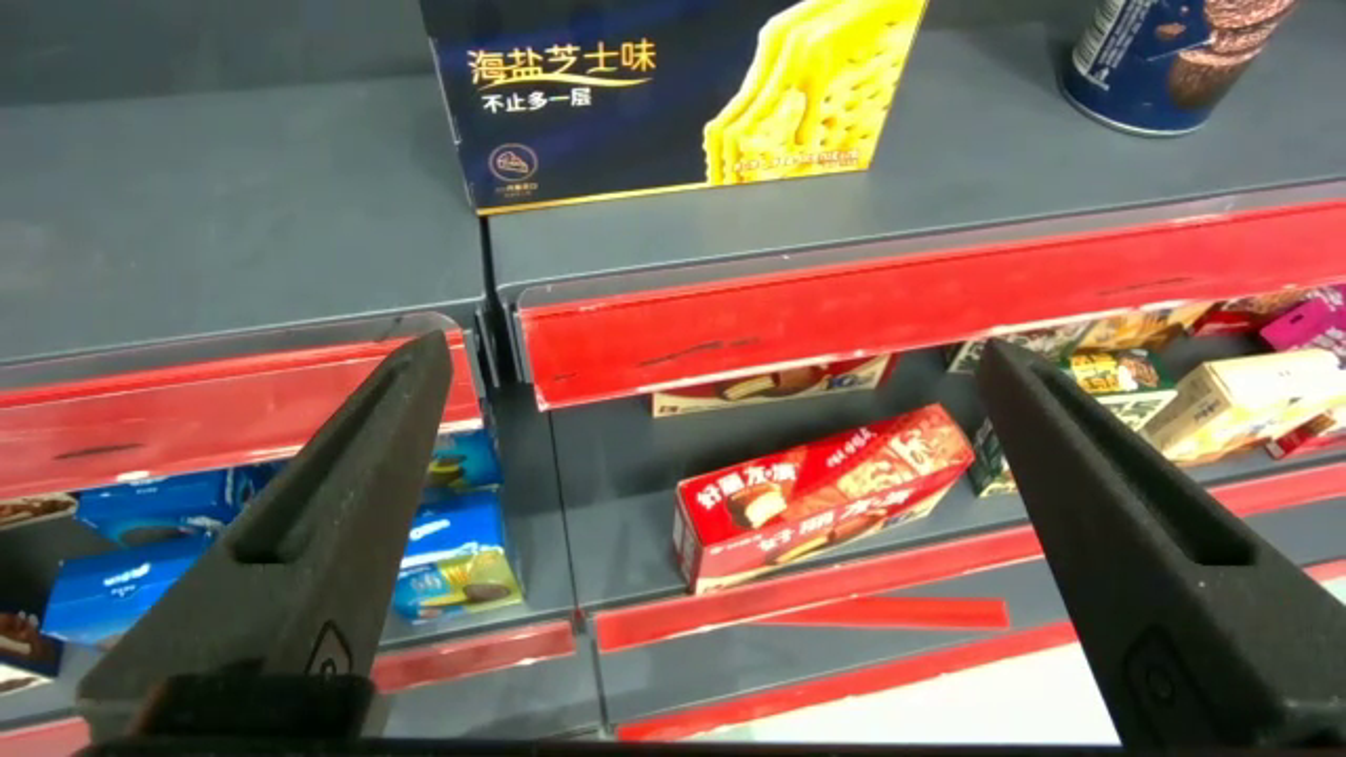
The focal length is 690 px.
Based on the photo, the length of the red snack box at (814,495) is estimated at 9.1 inches.
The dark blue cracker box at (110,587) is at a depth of 16.4 inches.
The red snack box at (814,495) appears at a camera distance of 19.0 inches.
